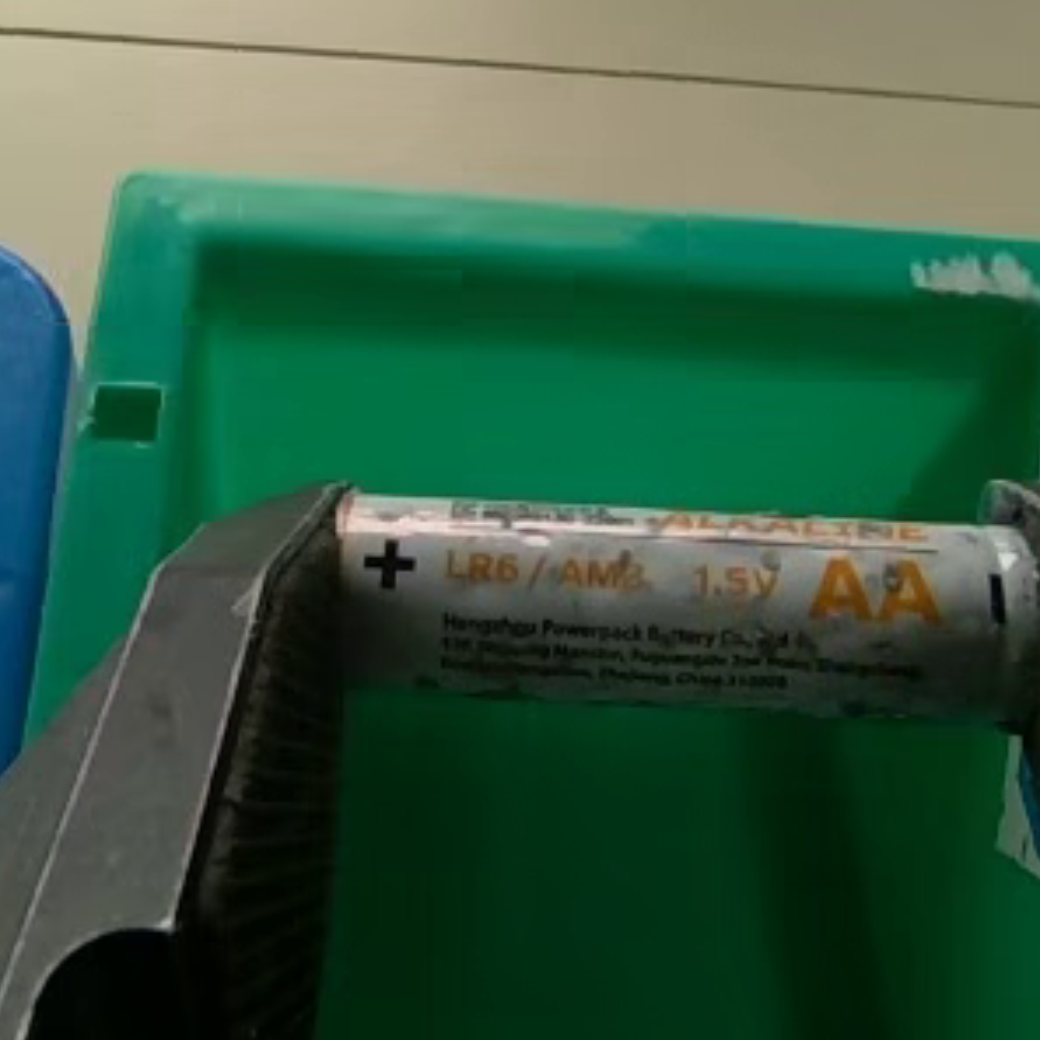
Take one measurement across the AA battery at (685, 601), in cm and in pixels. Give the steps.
Real span ≈ 1.3 cm
Edge pixels: (681, 702), (690, 513)
Span in the image = √((690 - 681)² + (702 - 513)²) = 189 px
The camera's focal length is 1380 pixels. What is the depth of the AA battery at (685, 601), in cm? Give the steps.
Depth = focal length · real span / span in the image = 1380 · 1.3 / 189 = 9.5 cm
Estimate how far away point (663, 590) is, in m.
0.094
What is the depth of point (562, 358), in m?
0.169
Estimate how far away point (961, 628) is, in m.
0.093
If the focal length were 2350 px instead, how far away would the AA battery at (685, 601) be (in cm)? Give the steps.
Depth = focal length · real span / span in the image = 2350 · 1.3 / 189 = 16.2 cm
